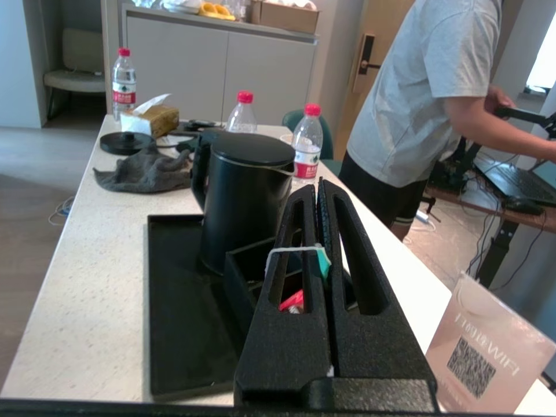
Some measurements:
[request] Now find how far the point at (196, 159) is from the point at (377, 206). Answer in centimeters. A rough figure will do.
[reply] Best guess: 79 cm.
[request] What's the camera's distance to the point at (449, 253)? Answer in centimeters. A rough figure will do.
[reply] Approximately 234 cm.
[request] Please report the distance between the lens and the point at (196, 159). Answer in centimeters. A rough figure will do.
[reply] Depth: 62 cm.
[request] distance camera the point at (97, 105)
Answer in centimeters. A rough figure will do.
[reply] 431 cm or so.
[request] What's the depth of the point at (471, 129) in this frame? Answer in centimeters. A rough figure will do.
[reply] It's 98 cm away.
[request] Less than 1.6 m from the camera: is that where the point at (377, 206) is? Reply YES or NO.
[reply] YES
